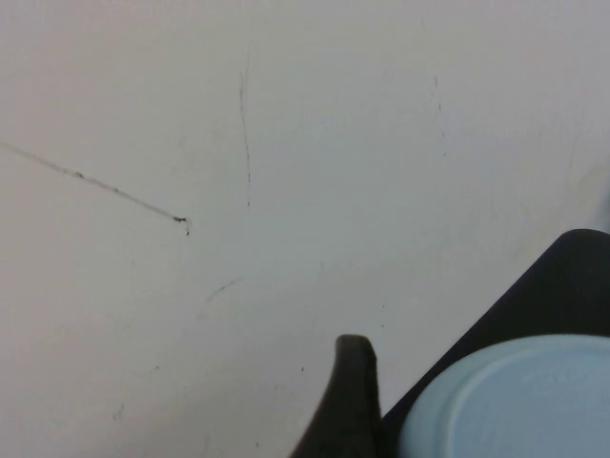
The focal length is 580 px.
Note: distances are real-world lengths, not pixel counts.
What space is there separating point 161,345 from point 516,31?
0.334 meters

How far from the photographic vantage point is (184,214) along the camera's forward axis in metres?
0.245

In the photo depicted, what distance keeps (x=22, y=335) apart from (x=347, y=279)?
0.638ft

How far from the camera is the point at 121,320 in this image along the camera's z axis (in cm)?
23.6

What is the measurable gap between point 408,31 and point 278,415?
23.1cm

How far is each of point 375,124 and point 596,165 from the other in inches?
17.26

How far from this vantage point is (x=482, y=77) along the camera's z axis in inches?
16.01

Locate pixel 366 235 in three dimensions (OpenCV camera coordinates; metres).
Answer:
(0.036, 0.000, 0.356)

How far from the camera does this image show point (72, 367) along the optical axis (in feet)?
0.738

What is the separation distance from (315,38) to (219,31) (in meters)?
0.057

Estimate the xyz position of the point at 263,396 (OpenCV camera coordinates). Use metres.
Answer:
(-0.024, 0.090, 0.323)

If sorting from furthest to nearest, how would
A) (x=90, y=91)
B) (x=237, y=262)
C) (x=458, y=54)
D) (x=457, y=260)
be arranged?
(x=457, y=260) → (x=458, y=54) → (x=237, y=262) → (x=90, y=91)

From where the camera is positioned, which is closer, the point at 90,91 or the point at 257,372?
the point at 90,91

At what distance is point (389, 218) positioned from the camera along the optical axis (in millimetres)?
371

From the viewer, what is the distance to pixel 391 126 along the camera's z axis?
0.342 metres

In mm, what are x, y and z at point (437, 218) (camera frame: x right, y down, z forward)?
(95, -11, 422)

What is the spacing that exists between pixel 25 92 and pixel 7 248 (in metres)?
0.052

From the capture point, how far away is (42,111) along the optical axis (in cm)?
18.9

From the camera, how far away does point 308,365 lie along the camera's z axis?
34.9 cm

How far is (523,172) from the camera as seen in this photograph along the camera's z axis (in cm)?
51.6

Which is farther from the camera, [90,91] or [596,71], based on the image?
[596,71]

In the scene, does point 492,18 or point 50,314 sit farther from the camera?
point 492,18

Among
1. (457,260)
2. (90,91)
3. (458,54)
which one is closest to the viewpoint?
(90,91)
